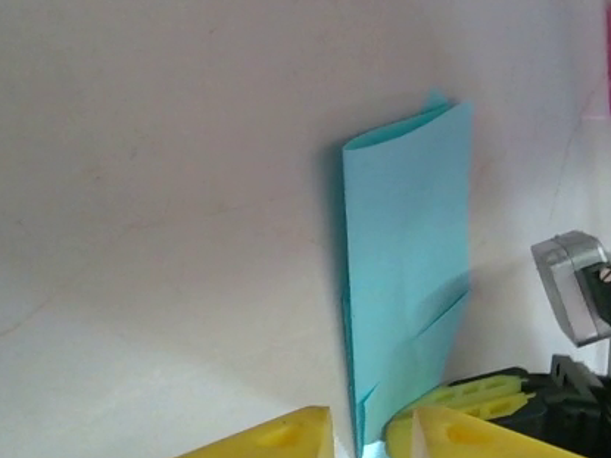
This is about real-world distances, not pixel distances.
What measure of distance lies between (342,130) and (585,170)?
263 mm

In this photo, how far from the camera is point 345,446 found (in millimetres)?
237

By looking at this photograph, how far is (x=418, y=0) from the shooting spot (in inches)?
8.98

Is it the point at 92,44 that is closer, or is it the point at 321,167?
the point at 92,44

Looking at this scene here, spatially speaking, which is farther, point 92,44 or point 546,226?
point 546,226

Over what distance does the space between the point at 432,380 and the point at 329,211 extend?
0.391 ft

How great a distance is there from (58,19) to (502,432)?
12.7cm

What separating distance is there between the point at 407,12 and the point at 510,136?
112 mm

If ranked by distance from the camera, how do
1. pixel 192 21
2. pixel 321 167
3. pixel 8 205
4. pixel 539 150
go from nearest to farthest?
pixel 8 205, pixel 192 21, pixel 321 167, pixel 539 150

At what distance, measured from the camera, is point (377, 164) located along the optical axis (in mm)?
225

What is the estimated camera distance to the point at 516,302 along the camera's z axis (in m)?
0.339

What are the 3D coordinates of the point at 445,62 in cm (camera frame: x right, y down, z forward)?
(6.2, -7.3, 24.9)

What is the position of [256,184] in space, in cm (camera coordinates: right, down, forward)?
(-1.5, -1.4, 18.4)

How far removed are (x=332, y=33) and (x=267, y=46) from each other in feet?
0.098

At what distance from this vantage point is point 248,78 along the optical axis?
6.92 inches

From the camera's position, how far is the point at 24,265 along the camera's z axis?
0.140 meters

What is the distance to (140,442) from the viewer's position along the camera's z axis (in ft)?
0.554

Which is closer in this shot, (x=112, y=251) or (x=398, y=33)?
(x=112, y=251)

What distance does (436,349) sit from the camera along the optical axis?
27.9cm

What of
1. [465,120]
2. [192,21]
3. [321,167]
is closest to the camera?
[192,21]

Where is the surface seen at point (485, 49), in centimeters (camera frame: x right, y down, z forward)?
(8.7, -8.7, 27.1)

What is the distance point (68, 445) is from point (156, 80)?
96mm

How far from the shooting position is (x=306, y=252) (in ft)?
0.673
